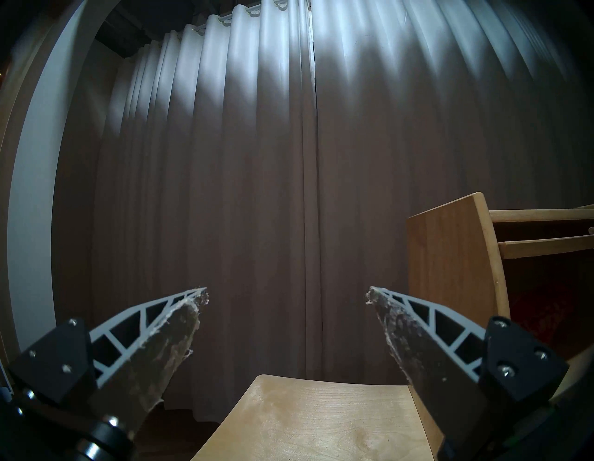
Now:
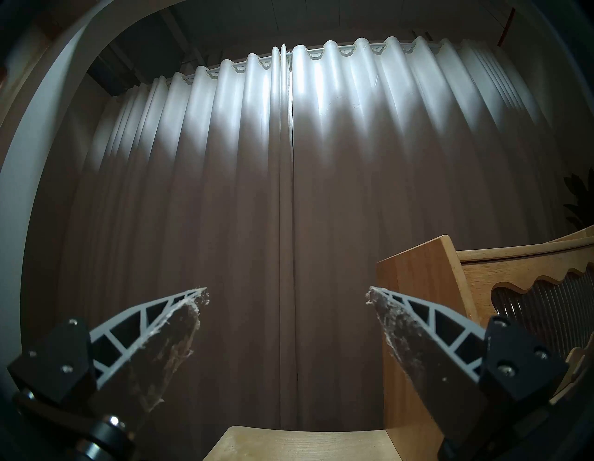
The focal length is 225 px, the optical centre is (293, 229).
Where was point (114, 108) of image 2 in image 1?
[128, 69]
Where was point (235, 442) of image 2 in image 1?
[262, 391]
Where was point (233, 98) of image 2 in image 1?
[248, 45]
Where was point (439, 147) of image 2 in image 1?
[475, 92]
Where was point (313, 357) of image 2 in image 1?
[337, 308]
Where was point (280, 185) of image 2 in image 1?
[303, 135]
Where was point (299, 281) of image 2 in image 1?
[324, 236]
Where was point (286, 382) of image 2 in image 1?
[312, 330]
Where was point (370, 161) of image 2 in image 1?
[401, 105]
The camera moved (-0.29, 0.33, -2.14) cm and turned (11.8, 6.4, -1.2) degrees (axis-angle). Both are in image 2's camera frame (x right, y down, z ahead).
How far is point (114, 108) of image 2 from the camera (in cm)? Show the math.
Same point in image 1: (128, 69)
Lens distortion: too large to triangulate
Depth by eye ≈ 202.5 cm
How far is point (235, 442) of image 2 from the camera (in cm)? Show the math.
Same point in image 1: (262, 391)
Lens distortion: too large to triangulate
Depth by eye ≈ 40.8 cm
